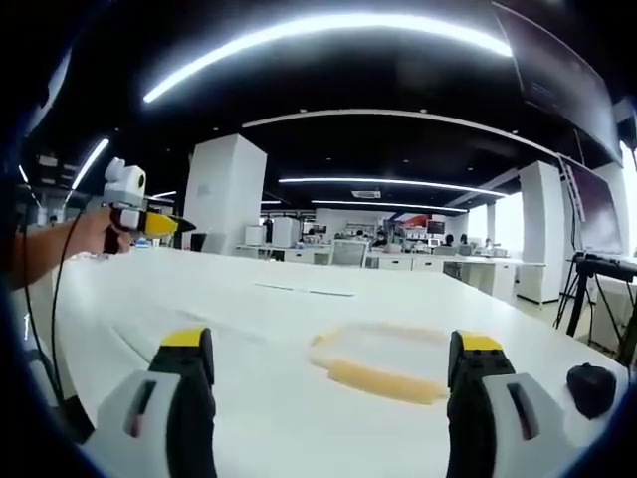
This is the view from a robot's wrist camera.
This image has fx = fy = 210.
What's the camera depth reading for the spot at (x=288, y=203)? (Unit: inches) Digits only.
212.1
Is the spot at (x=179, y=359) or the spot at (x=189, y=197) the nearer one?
spot at (x=179, y=359)
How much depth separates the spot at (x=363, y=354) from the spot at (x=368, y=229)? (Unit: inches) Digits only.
193.2
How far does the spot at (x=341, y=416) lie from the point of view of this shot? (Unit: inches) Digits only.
5.1
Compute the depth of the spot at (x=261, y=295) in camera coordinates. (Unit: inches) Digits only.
19.6
